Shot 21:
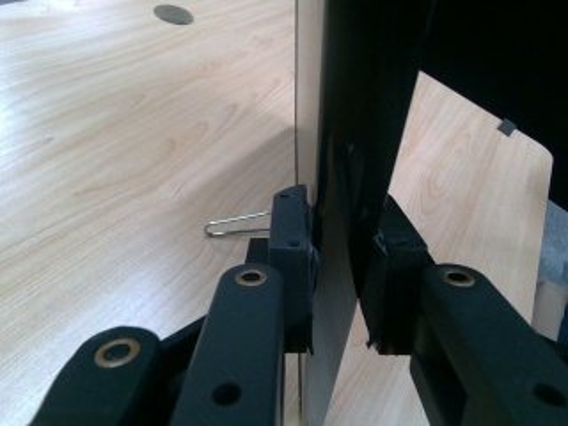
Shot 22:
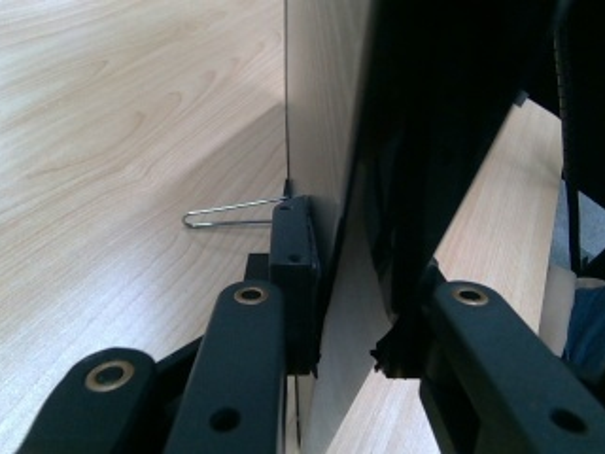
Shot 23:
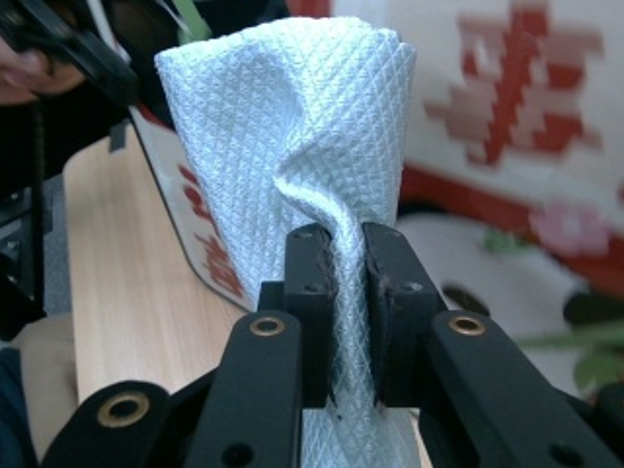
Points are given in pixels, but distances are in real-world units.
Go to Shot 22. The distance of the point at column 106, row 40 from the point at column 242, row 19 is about 15 cm.
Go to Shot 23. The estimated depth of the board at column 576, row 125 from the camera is 11 cm.
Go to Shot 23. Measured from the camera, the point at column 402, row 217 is 16 cm away.
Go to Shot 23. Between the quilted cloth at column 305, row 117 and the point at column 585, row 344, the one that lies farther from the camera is the point at column 585, row 344.
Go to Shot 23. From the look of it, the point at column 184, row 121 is 11 cm from the camera.
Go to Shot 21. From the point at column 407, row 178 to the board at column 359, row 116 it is 37 cm.
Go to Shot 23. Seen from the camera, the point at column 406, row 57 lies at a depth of 9 cm.
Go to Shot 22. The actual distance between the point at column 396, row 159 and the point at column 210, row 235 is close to 24 cm.
